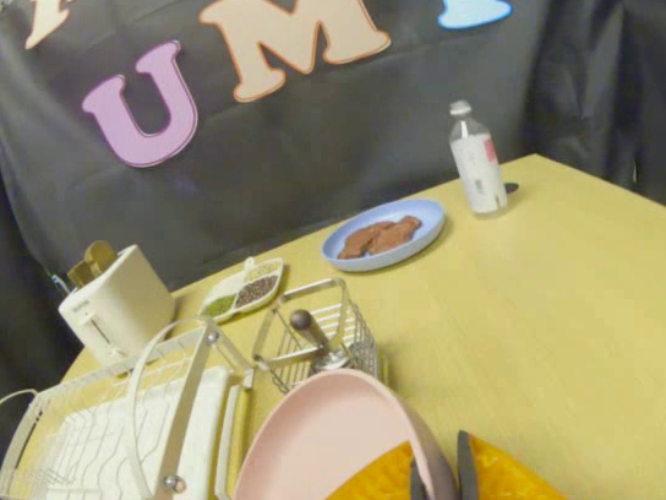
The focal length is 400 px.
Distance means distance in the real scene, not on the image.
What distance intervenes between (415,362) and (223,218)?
74.0cm

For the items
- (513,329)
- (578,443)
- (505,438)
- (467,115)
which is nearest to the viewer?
(578,443)

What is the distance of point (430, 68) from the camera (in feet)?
2.662

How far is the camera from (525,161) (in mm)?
771

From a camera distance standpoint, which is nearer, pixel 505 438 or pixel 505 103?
pixel 505 438

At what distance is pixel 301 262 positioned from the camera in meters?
0.751

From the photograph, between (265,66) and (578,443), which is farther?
(265,66)

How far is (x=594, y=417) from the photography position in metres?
0.240

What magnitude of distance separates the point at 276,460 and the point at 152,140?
3.045 feet

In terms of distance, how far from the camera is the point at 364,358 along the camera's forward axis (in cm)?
36.1

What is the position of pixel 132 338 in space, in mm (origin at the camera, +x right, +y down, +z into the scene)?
(-357, 158, 617)

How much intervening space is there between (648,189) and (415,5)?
2.638 ft

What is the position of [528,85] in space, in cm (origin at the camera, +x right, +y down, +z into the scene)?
(41.8, -45.6, 78.1)

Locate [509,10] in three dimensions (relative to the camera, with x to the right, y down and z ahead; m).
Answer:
(0.356, -0.672, 0.724)

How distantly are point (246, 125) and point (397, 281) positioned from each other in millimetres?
599

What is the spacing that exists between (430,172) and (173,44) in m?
0.755

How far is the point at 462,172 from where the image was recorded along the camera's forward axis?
1.903ft

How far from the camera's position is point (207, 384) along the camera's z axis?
1.535 feet

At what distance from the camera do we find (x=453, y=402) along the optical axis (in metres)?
0.325

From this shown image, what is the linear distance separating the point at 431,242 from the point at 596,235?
0.250 metres

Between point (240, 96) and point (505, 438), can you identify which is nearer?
point (505, 438)

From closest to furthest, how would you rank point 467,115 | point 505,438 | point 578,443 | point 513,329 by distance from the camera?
1. point 578,443
2. point 505,438
3. point 513,329
4. point 467,115

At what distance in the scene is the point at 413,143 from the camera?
0.888 m
